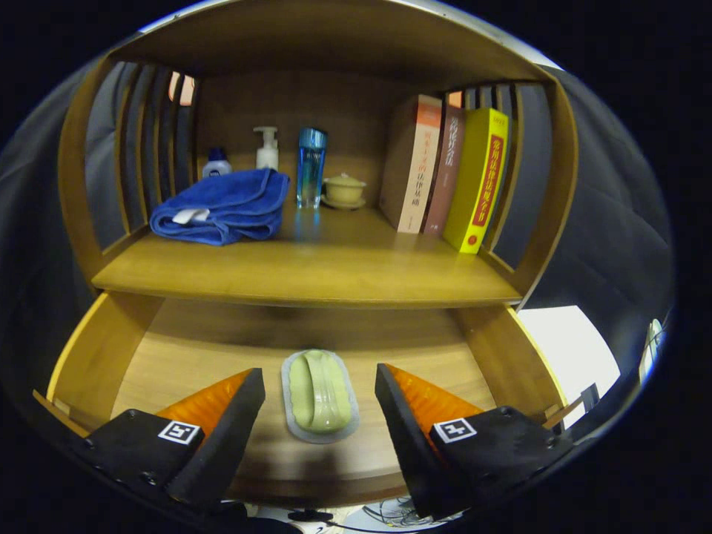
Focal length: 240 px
**Along the viewing direction, how far away is the spot at pixel 249,127 in inches? Roughly is fine.**
15 in

**How much farther away does the spot at pixel 190,188 sit than the spot at pixel 282,449 in inches? Roughly is fine.**
5 in

**Is the spot at pixel 211,359 in front of the spot at pixel 408,121, as seen from the camera? True or false?**
true

**Using depth, how far is the spot at pixel 190,188 from the spot at pixel 342,99 in inches? Roughly is fine.**
14 in

**In this picture, how far from the camera is the spot at pixel 328,231 in inches? Roughly is fine.**
15 in

